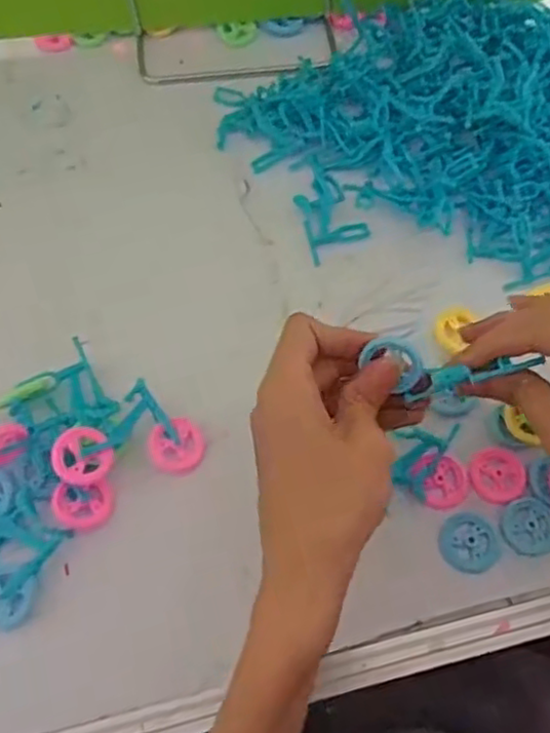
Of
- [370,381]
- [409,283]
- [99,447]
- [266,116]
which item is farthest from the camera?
[266,116]

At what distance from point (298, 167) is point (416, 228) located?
0.296ft

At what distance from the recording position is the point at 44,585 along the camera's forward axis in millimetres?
335

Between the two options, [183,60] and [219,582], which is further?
[183,60]

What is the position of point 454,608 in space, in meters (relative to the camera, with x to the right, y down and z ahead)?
(0.090, 0.121, 0.336)

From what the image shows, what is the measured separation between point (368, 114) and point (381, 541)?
0.28 m

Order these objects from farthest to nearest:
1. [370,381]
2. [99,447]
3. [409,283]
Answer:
1. [409,283]
2. [99,447]
3. [370,381]

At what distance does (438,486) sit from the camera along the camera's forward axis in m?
0.36

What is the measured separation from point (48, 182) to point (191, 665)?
315mm

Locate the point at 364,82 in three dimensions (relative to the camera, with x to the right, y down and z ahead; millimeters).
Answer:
(62, -196, 454)

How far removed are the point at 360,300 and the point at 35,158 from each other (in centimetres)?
24.4

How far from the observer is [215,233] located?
43.7 cm

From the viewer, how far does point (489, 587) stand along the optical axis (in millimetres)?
341

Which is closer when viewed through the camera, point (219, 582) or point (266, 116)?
point (219, 582)

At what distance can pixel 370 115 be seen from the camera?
1.461 feet

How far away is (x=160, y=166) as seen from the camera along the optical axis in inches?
18.13

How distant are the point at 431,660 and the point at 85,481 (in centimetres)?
19.2

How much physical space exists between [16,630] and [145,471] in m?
0.10

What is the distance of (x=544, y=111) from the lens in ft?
1.43

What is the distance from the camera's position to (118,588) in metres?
0.34

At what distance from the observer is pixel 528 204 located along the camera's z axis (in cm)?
42.6

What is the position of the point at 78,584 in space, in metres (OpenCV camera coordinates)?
(-0.098, 0.108, 0.339)

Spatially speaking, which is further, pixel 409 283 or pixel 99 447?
pixel 409 283
